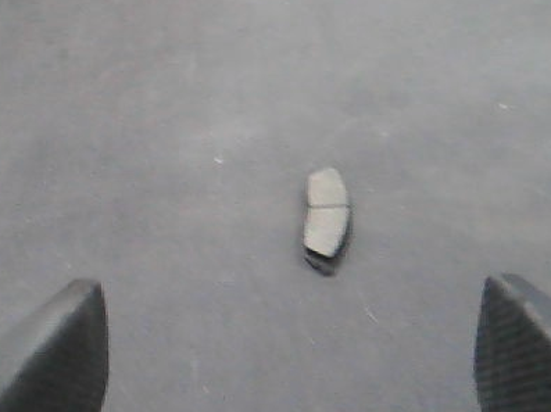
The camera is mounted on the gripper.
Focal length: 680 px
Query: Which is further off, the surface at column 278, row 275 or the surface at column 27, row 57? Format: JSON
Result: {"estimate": "surface at column 27, row 57"}
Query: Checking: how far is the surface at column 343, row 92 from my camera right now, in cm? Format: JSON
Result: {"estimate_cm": 68.9}
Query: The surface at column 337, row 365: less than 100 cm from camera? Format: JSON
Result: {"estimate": true}
